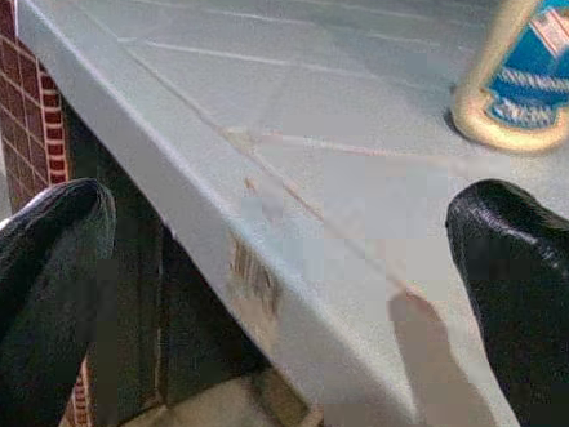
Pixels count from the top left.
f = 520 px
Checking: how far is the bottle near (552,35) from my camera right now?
24.1 centimeters
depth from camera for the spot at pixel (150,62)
31.0 centimeters
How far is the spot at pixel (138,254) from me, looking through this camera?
69.0 centimeters
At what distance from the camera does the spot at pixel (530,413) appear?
8.3 centimeters
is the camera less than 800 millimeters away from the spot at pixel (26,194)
yes
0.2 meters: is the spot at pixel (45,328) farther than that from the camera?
no
